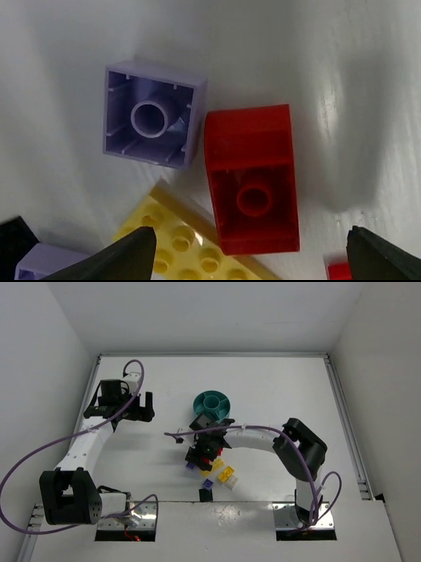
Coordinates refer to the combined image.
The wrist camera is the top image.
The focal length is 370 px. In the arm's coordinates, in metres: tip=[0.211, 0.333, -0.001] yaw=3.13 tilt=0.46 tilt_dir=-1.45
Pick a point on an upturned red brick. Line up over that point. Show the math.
Upturned red brick: pixel (253, 181)
Going straight down, the gripper lands at: (249, 235)
Error right in the picture ≈ 0.002 m
Error up in the picture ≈ 0.024 m
Picture right, in the arm's axes = (cos(yaw), sin(yaw)) = (cos(3.13), sin(3.13)) = (-1.000, 0.012)
Picture up, in the arm's axes = (-sin(yaw), cos(yaw)) = (-0.012, -1.000)
Move = error right × picture right + error up × picture up = 0.002 × (-1.000, 0.012) + 0.024 × (-0.012, -1.000) = (-0.002, -0.024) m
Target = tip + move = (0.211, 0.333) + (-0.002, -0.024) = (0.209, 0.309) m
Distance to move = √((-0.002)² + (-0.024)²) = 0.024 m
Lined up already (within 0.02 m)? 0.024 ≥ 0.02, so no
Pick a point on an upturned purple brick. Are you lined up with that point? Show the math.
Upturned purple brick: pixel (154, 115)
Going straight down, the gripper lands at: (249, 235)
Error right in the picture ≈ -0.034 m
Error up in the picture ≈ 0.048 m
Picture right, in the arm's axes = (cos(yaw), sin(yaw)) = (cos(3.13), sin(3.13)) = (-1.000, 0.012)
Picture up, in the arm's axes = (-sin(yaw), cos(yaw)) = (-0.012, -1.000)
Move = error right × picture right + error up × picture up = -0.034 × (-1.000, 0.012) + 0.048 × (-0.012, -1.000) = (0.033, -0.048) m
Target = tip + move = (0.211, 0.333) + (0.033, -0.048) = (0.244, 0.285) m
Distance to move = √(0.033² + (-0.048)²) = 0.058 m
Lined up (within 0.02 m)? 0.058 ≥ 0.02, so no
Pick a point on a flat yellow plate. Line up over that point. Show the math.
Flat yellow plate: pixel (212, 279)
Going straight down, the gripper lands at: (249, 235)
Error right in the picture ≈ -0.018 m
Error up in the picture ≈ -0.030 m
Picture right, in the arm's axes = (cos(yaw), sin(yaw)) = (cos(3.13), sin(3.13)) = (-1.000, 0.012)
Picture up, in the arm's axes = (-sin(yaw), cos(yaw)) = (-0.012, -1.000)
Move = error right × picture right + error up × picture up = -0.018 × (-1.000, 0.012) + (-0.030) × (-0.012, -1.000) = (0.018, 0.030) m
Target = tip + move = (0.211, 0.333) + (0.018, 0.030) = (0.229, 0.363) m
Distance to move = √(0.018² + 0.030²) = 0.035 m
Lined up already (within 0.02 m)? 0.035 ≥ 0.02, so no
